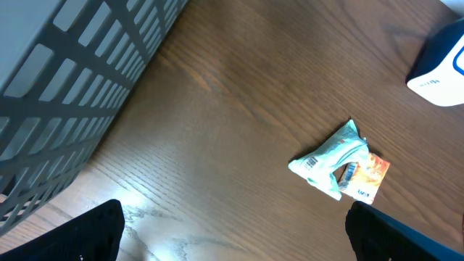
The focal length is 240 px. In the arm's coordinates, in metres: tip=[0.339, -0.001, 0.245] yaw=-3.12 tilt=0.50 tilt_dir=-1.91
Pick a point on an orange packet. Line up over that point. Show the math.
Orange packet: pixel (361, 178)
Where the gripper would land: (199, 155)
Gap right in the picture ~ 0.245 m
Gap up in the picture ~ -0.036 m
Picture right, in the arm's axes = (cos(yaw), sin(yaw)) = (cos(-3.12), sin(-3.12)) = (-1.000, -0.022)
Picture up, in the arm's axes = (-sin(yaw), cos(yaw)) = (0.022, -1.000)
Move = gap right * picture right + gap up * picture up = 0.245 * (-1.000, -0.022) + (-0.036) * (0.022, -1.000) = (-0.246, 0.031) m
New position = tip + move = (0.339, -0.001) + (-0.246, 0.031) = (0.093, 0.030) m
Distance to move = sqrt((-0.246)**2 + 0.031**2) = 0.248 m
Already lined up (within 0.02 m)? 0.248 >= 0.02, so no
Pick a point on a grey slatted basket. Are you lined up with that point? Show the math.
Grey slatted basket: pixel (67, 88)
Where the gripper would land: (199, 155)
Gap right in the picture ~ -0.093 m
Gap up in the picture ~ 0.061 m
Picture right, in the arm's axes = (cos(yaw), sin(yaw)) = (cos(-3.12), sin(-3.12)) = (-1.000, -0.022)
Picture up, in the arm's axes = (-sin(yaw), cos(yaw)) = (0.022, -1.000)
Move = gap right * picture right + gap up * picture up = -0.093 * (-1.000, -0.022) + 0.061 * (0.022, -1.000) = (0.094, -0.059) m
New position = tip + move = (0.339, -0.001) + (0.094, -0.059) = (0.433, -0.060) m
Distance to move = sqrt(0.094**2 + (-0.059)**2) = 0.111 m
Lined up (within 0.02 m)? 0.111 >= 0.02, so no
